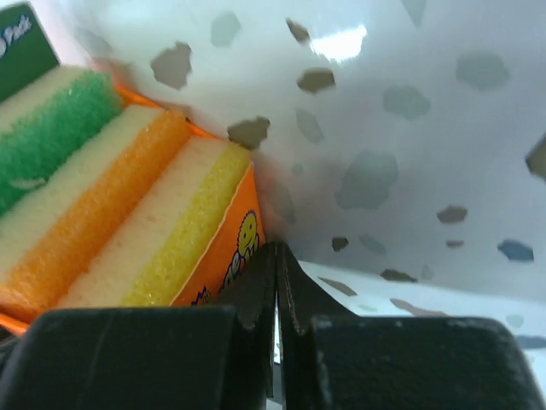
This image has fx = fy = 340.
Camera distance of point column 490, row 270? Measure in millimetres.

approx. 104mm

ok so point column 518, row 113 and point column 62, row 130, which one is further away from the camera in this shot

point column 62, row 130

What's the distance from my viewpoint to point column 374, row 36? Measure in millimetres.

approx. 72mm

